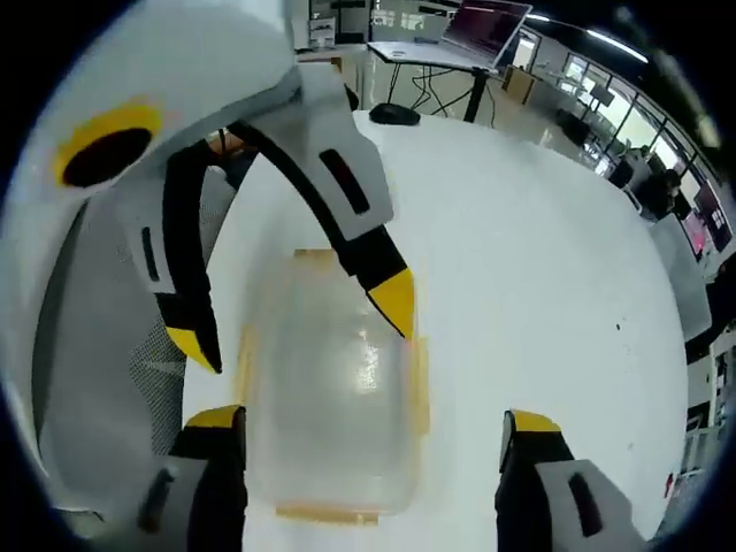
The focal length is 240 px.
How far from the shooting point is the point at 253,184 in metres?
0.31

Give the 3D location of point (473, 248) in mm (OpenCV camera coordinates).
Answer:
(123, -53, 265)

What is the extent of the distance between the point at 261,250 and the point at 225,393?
0.528ft

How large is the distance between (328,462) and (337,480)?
1.8cm

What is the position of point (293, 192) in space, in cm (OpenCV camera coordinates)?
(-10.2, -13.7, 29.6)

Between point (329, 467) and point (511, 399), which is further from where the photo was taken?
point (511, 399)

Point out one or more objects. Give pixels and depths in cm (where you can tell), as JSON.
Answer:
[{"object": "grey mesh chair", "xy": [104, 368]}, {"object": "clear plastic food container", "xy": [334, 385]}, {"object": "dark mouse", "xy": [393, 113], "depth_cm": 38.3}, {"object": "white table", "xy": [541, 288], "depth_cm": 24.7}]

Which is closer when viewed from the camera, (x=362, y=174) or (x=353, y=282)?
(x=362, y=174)

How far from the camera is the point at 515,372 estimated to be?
8.06 inches

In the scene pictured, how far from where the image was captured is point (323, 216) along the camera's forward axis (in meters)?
0.09

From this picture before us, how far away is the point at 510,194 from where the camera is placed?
1.042 feet

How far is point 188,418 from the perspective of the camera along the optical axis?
17.1 centimetres

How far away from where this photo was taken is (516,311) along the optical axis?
0.23 metres

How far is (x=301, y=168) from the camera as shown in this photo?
71mm

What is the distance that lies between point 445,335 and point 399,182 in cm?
21.5

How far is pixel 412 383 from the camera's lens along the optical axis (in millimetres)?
201

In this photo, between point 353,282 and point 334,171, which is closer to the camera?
point 334,171

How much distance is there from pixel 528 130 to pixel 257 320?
3314mm
